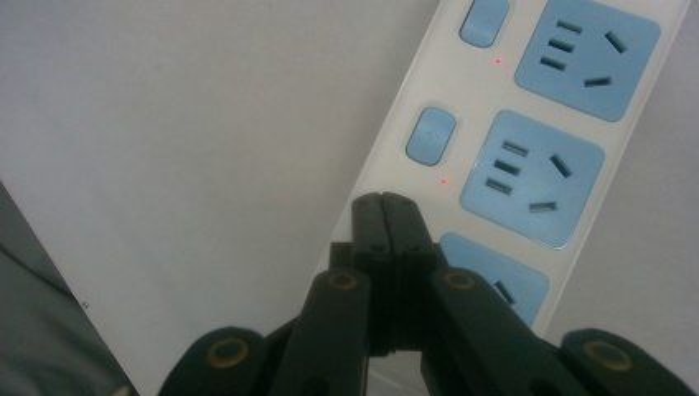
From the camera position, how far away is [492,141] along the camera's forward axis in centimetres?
11.0

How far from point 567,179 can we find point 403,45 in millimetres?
81

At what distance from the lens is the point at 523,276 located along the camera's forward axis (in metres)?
0.11

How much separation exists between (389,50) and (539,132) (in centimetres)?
6.9

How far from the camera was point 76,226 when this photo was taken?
0.15 metres

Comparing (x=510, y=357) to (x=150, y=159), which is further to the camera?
(x=150, y=159)

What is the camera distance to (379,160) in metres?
0.11

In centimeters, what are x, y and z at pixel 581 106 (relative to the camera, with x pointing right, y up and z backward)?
(7.1, 2.8, -10.8)

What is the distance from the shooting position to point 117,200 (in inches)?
6.03

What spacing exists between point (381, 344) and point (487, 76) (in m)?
0.09

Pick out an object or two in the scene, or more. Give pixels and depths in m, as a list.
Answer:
- blue switch (429, 134): 0.113 m
- power strip (478, 88): 0.112 m

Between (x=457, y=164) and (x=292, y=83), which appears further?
(x=292, y=83)

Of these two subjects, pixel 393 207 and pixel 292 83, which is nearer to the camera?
pixel 393 207

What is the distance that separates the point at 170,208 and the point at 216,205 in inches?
0.81

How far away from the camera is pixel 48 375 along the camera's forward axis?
0.19 metres

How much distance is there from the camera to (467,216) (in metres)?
0.11

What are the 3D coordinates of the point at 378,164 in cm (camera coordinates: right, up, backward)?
(0.9, 1.1, -11.4)

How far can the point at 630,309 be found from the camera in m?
0.13
